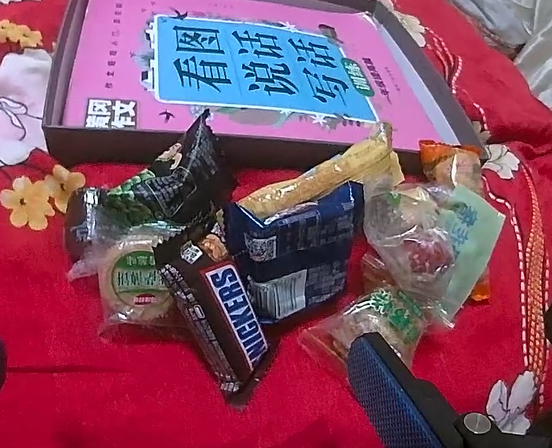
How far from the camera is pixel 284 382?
0.603 ft

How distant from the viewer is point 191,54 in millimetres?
285

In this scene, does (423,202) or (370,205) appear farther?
(423,202)

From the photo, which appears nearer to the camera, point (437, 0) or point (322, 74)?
point (322, 74)

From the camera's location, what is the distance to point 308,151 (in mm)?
229

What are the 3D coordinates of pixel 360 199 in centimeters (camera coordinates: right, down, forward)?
(4.1, -1.2, 19.5)

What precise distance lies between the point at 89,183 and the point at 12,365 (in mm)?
97

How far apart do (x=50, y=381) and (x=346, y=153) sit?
0.18 m

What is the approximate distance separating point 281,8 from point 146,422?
1.205ft

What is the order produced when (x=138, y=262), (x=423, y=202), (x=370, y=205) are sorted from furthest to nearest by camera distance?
(x=423, y=202), (x=370, y=205), (x=138, y=262)

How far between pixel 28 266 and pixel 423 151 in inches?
9.23

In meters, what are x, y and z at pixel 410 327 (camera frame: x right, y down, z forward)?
(0.070, 0.051, 0.196)

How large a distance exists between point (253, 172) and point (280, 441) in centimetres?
14.0

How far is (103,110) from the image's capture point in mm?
227

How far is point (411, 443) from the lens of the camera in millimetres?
78

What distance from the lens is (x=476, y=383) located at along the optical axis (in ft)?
0.72

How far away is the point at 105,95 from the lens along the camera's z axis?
0.23 m

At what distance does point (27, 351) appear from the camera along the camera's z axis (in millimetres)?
143

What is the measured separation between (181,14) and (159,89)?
0.11 m

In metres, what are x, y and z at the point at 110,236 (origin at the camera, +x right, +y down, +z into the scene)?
(-0.070, 0.006, 0.164)

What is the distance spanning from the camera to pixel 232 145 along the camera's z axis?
21.1 centimetres

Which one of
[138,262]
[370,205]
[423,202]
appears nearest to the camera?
[138,262]

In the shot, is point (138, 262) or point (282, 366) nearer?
point (138, 262)
